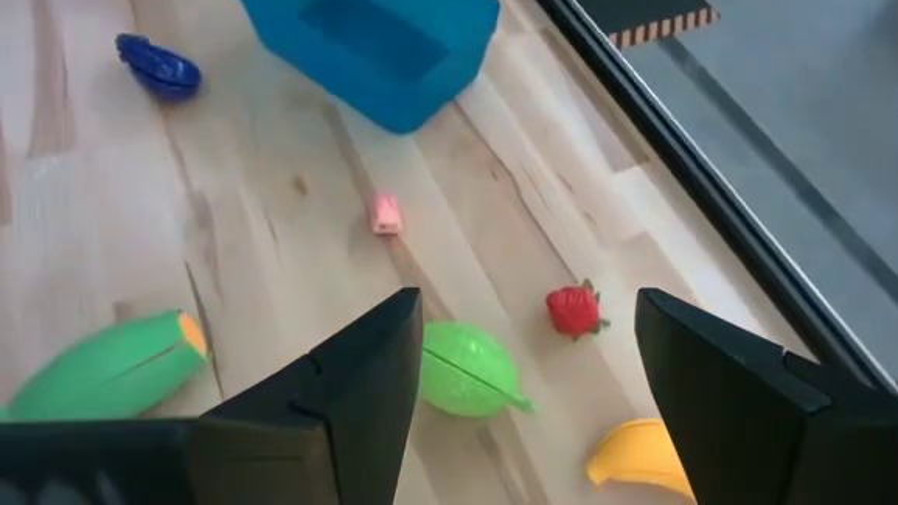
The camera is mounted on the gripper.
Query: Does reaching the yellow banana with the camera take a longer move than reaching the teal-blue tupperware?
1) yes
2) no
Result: 2)
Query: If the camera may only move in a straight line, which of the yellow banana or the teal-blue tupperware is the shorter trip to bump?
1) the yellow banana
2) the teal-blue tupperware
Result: 1)
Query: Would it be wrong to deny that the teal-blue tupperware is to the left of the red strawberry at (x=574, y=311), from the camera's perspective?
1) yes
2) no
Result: 1)
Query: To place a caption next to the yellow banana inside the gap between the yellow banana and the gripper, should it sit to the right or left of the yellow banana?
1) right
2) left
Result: 2)
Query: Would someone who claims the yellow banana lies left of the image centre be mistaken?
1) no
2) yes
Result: 2)
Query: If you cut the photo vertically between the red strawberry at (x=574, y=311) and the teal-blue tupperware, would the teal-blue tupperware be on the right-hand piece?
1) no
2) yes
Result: 1)
